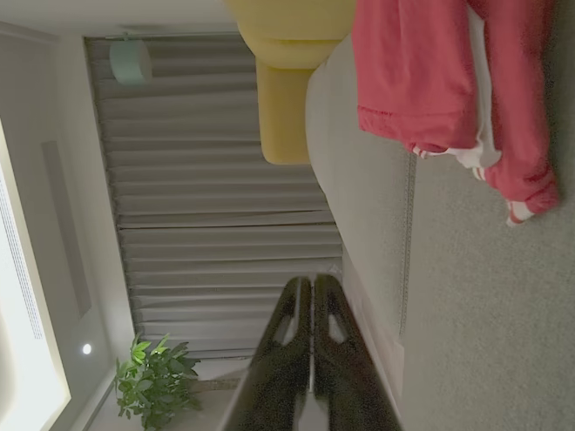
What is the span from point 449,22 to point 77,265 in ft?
13.346

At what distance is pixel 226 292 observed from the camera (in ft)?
13.174

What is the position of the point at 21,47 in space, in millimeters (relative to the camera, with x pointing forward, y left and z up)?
(3106, 1818, 1145)

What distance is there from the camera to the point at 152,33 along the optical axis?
3411 millimetres

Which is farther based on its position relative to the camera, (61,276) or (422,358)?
(61,276)

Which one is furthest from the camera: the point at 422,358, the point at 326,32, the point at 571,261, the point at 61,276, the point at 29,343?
the point at 61,276

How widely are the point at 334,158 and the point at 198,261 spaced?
3037mm

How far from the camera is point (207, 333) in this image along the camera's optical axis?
4.132 metres

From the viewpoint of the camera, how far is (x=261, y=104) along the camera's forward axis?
282.9 centimetres

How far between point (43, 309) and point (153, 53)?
210.4cm

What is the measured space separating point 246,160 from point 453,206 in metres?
3.479

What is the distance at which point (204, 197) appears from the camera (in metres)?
3.783

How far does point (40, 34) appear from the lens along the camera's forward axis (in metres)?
3.232

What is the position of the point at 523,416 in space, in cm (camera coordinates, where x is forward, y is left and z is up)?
(19.4, -11.4, -9.7)

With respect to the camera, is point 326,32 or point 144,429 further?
point 144,429

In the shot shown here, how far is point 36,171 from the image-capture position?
3.248 m

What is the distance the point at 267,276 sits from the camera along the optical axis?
396.5cm

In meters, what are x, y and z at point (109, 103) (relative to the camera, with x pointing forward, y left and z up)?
(3.611, 1.425, 0.893)

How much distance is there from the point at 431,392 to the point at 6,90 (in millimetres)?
3398

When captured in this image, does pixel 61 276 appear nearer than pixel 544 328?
No

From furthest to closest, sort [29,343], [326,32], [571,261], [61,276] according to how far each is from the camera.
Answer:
1. [61,276]
2. [29,343]
3. [326,32]
4. [571,261]

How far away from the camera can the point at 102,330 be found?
160.13 inches

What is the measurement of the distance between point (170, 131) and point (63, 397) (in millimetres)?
2262
